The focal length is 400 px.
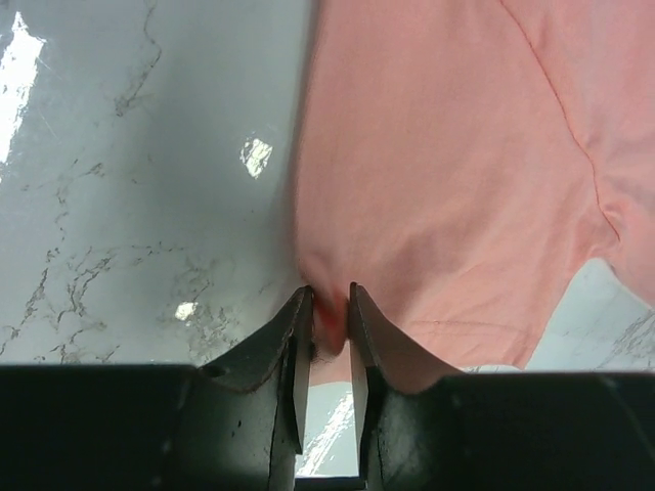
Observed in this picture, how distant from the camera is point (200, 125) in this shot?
0.118 metres

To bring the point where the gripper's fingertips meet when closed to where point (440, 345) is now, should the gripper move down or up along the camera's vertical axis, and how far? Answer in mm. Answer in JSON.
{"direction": "down", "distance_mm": 32}

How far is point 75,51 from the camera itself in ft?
0.324

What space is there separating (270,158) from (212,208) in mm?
25

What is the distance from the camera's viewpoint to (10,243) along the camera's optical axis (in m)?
0.110

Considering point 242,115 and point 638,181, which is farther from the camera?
point 638,181

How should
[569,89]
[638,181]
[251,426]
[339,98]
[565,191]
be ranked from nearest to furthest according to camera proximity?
[251,426]
[339,98]
[569,89]
[565,191]
[638,181]

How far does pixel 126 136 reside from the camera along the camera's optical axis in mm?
111

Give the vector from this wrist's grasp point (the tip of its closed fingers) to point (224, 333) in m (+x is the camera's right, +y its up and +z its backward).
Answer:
(-0.040, -0.014, -0.003)

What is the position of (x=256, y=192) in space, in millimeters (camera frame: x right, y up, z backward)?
(-26, 18, -134)

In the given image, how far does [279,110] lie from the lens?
0.415 ft

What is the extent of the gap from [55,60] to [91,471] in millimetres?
106

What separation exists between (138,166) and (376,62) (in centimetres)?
8.2

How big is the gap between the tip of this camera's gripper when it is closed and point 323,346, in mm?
28

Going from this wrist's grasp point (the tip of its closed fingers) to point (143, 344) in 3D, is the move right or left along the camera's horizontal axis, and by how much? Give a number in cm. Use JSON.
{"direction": "left", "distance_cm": 6.5}

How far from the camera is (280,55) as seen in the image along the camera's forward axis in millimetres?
120

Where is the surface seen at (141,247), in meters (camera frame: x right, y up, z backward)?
(-0.060, 0.000, -0.125)

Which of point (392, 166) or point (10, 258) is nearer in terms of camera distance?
point (10, 258)

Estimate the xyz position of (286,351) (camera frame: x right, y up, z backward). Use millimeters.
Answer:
(-10, -23, -88)

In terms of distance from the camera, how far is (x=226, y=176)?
12.8 centimetres

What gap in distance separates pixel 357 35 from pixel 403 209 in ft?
0.217

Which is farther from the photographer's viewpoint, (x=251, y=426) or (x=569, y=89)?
(x=569, y=89)

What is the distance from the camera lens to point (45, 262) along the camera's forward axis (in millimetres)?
115

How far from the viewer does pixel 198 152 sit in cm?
12.1

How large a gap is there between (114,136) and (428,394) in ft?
0.365

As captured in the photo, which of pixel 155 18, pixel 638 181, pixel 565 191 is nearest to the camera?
pixel 155 18

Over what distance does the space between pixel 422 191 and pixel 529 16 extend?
7.7cm
